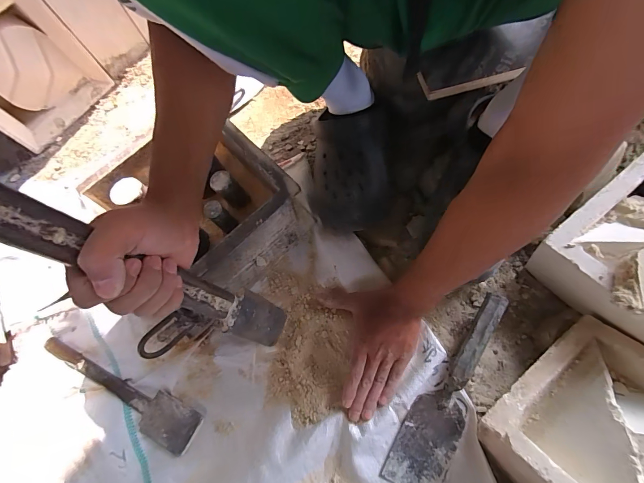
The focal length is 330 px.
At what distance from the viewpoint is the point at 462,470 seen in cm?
38.5

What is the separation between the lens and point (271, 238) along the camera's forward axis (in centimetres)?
51.2

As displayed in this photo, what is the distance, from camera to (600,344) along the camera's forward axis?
0.366 meters

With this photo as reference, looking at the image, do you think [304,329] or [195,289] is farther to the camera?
[304,329]

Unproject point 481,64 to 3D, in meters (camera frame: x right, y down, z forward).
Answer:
(0.218, -0.241, 0.448)

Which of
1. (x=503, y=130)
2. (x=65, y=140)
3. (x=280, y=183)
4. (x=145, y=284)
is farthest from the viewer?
(x=65, y=140)

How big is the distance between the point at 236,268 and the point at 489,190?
36.7cm

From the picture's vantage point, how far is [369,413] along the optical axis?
1.349 feet

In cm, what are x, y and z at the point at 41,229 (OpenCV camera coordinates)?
(-16.8, -0.7, 20.8)

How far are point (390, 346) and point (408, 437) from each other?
0.118 meters

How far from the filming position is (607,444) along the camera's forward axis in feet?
1.003

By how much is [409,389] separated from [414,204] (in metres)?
0.272

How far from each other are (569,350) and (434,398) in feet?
0.559

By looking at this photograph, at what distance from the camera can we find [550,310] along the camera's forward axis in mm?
444

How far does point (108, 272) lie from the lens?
0.735ft

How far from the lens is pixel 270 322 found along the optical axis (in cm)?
43.3

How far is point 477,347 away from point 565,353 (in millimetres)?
97

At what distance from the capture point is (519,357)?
0.419m

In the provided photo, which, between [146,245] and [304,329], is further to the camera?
[304,329]

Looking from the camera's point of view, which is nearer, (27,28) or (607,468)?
(607,468)

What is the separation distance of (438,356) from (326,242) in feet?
0.748

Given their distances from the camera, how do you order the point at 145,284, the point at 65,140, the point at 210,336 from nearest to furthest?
the point at 145,284 < the point at 210,336 < the point at 65,140

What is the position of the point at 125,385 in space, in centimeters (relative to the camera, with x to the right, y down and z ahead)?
(-28.7, 21.1, 49.2)
